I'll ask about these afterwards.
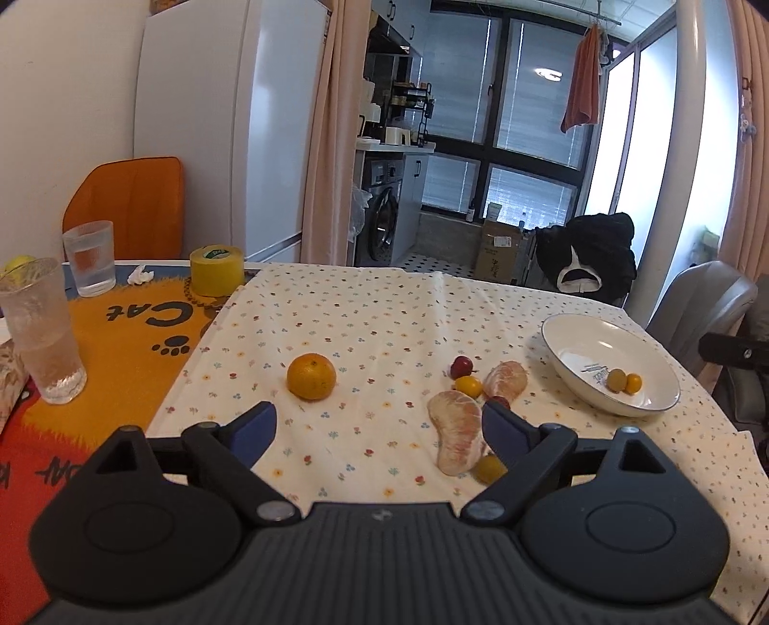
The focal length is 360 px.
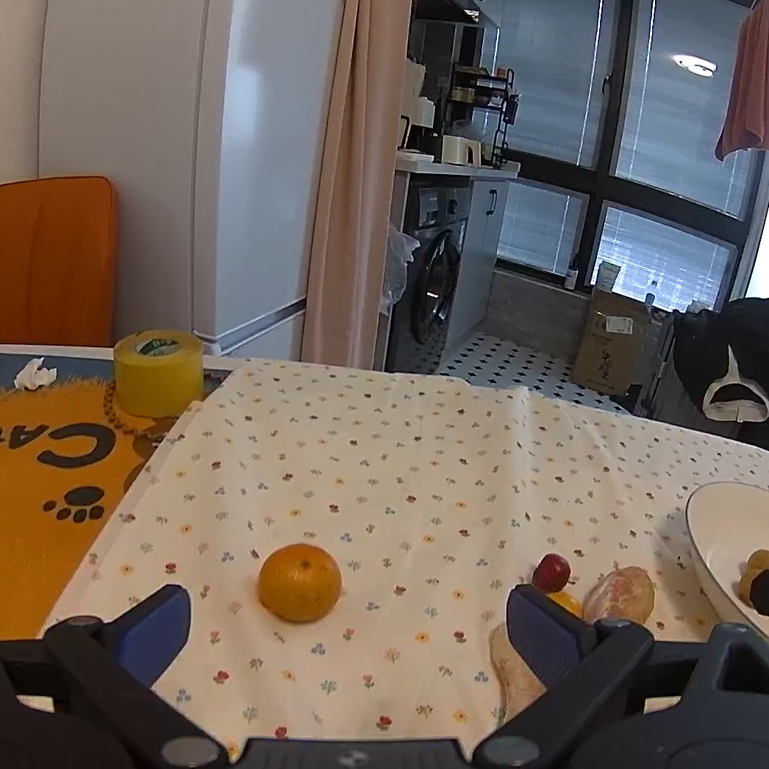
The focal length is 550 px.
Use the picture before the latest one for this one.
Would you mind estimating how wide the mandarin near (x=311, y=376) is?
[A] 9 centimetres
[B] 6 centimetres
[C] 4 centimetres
C
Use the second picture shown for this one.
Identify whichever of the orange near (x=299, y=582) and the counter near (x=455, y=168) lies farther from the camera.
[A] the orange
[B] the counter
B
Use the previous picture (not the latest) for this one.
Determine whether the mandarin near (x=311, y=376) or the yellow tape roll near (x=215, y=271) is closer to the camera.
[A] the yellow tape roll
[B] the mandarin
B
